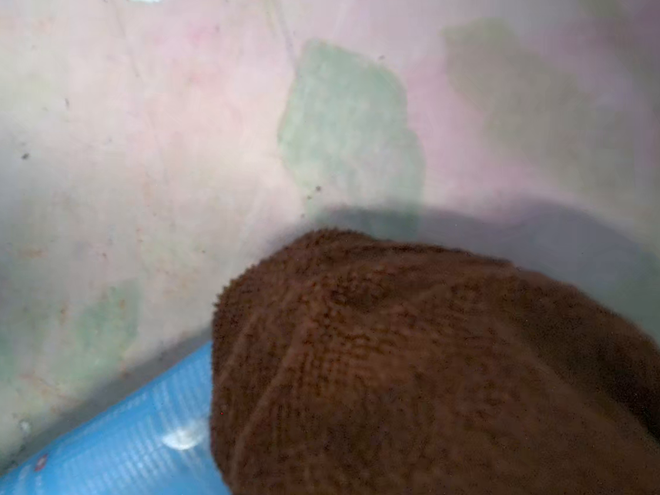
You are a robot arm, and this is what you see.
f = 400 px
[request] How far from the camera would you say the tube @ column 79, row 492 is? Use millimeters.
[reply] 88 mm
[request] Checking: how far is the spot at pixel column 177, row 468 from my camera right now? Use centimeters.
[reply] 8.5 cm
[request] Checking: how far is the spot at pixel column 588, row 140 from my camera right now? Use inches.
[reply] 3.6 in
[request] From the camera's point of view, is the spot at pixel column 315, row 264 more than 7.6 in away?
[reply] no
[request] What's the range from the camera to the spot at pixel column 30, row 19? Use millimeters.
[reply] 108 mm
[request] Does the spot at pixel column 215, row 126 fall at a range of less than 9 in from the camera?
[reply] yes
